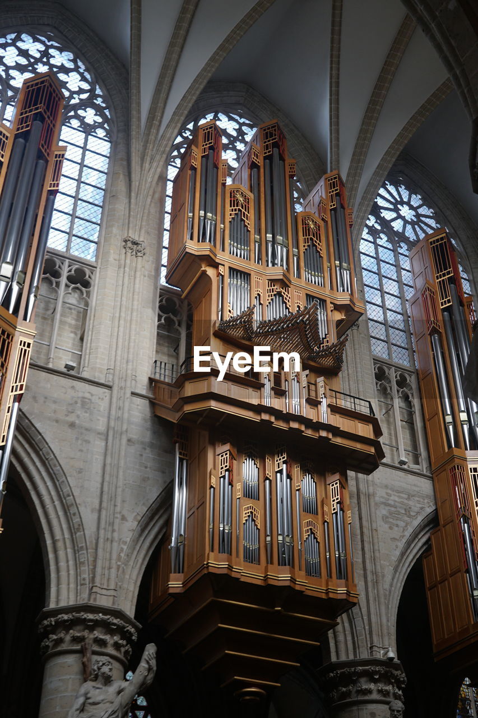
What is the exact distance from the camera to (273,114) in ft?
71.3

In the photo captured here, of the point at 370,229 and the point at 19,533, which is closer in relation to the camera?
the point at 19,533

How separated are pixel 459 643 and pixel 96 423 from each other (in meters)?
7.15

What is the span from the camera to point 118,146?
18172 millimetres

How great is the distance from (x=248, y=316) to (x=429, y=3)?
793cm

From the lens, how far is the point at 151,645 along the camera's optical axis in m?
10.6

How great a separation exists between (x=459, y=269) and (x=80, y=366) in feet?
31.5

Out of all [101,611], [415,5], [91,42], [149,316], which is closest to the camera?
[415,5]

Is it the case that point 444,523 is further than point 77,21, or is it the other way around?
point 77,21

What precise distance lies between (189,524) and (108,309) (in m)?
4.39

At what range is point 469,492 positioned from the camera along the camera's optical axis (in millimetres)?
16016

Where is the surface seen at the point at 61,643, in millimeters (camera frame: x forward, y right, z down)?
(11742, -2427, 3886)

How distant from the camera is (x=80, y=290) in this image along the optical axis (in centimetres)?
1576

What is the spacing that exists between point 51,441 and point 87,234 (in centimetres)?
505

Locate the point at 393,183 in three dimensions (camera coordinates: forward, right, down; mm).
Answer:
(22969, 4134, -4696)

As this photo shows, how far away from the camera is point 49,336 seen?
14977mm

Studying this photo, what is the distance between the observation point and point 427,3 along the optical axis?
6.91 meters

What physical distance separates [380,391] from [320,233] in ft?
11.8

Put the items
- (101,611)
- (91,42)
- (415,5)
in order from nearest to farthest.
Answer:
(415,5), (101,611), (91,42)

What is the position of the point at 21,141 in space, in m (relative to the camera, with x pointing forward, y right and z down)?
(14.32, -3.62, -3.63)

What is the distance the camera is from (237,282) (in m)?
15.3

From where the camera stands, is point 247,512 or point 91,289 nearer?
point 247,512

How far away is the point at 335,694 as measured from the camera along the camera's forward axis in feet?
45.6
